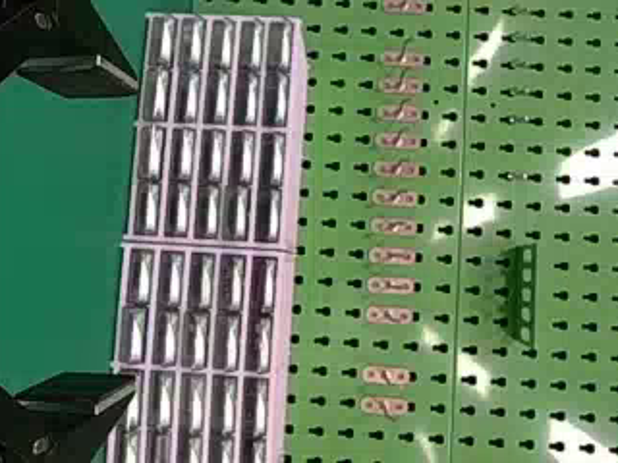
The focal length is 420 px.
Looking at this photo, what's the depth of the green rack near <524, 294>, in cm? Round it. 66
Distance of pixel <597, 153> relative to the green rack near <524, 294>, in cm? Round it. 28
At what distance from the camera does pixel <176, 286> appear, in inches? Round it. 22
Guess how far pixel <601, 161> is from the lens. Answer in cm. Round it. 68
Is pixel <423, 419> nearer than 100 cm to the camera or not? Yep.
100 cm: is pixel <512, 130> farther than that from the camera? Nope.
